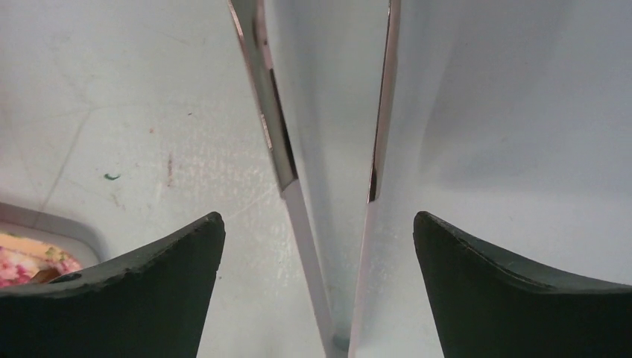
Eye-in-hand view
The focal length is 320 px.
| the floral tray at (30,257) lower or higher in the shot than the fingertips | Lower. |
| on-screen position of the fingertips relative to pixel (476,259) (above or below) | Above. |
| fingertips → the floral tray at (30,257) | 10.4in. |
